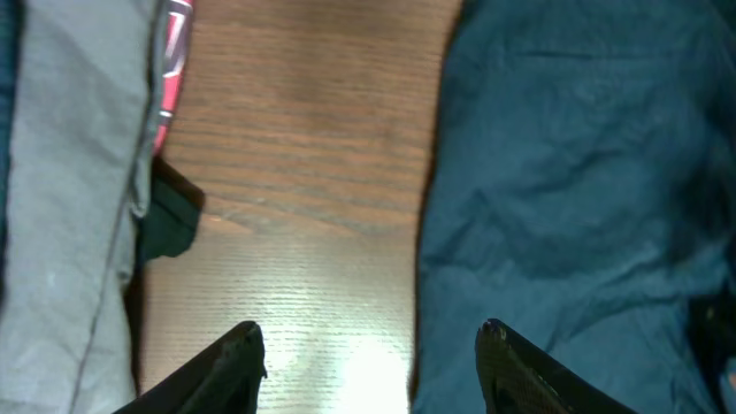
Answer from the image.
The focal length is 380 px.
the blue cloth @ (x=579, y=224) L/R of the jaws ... right
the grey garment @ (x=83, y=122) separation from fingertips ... 21.7 cm
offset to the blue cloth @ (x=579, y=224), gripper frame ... 16.6 cm right, 7.0 cm down and 19.0 cm forward
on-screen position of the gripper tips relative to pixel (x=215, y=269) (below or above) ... below
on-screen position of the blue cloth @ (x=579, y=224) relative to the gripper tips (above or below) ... above
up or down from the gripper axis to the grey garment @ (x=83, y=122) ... up
